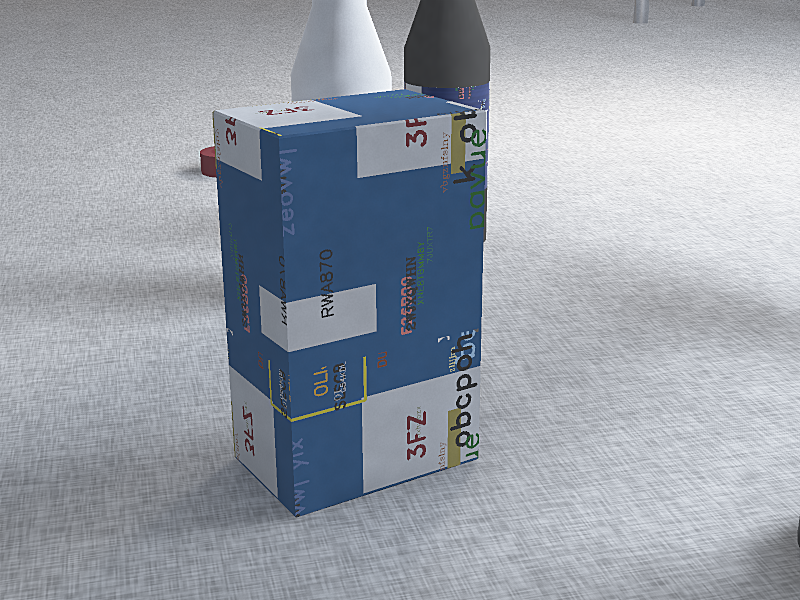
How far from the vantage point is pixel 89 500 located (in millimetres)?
462

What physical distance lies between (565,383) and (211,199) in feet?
1.44

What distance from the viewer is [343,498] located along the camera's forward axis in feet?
1.50

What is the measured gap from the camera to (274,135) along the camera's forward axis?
15.59 inches

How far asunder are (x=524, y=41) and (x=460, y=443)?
57.96 inches

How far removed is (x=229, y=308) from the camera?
465 mm

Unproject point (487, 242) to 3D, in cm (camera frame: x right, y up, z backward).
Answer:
(6.4, 4.2, -79.8)

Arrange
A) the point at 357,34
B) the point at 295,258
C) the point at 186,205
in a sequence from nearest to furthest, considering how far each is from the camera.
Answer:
the point at 295,258 < the point at 357,34 < the point at 186,205

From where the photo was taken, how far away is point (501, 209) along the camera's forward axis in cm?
88.0

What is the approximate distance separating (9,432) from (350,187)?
0.734 feet

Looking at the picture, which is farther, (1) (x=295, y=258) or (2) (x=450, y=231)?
(2) (x=450, y=231)

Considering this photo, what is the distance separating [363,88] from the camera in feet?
2.07

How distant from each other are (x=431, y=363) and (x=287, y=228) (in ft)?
0.31

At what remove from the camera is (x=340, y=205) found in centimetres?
41.5

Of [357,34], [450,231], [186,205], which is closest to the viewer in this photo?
[450,231]

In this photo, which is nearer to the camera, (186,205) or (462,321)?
(462,321)

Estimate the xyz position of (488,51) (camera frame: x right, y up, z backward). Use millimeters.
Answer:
(61, 170, -751)

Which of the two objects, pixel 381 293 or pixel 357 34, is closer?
pixel 381 293

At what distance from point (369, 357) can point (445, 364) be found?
3.9cm

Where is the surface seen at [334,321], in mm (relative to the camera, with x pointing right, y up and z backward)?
(-26, -8, -429)

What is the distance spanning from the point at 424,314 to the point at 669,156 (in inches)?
26.18

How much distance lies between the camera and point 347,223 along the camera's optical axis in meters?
0.42

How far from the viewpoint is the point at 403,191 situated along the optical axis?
1.404ft
